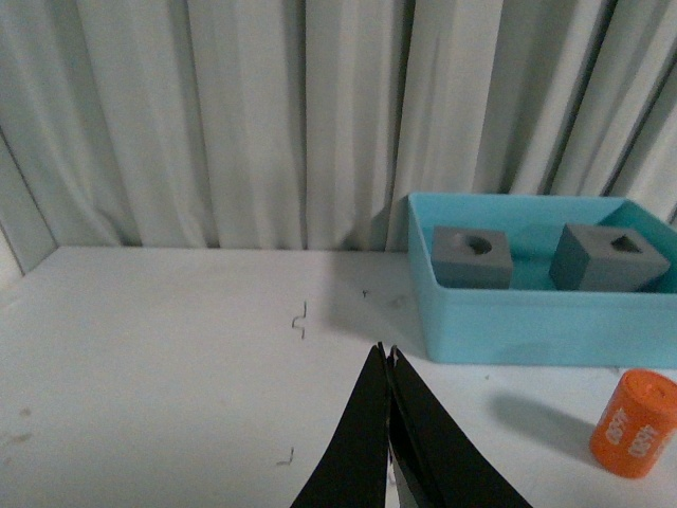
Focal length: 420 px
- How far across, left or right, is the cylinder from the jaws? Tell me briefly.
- 22.1 centimetres right, approximately.
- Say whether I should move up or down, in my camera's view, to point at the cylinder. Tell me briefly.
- Head down to aim at the cylinder.
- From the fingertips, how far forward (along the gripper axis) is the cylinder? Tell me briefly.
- Around 14.0 centimetres to go.
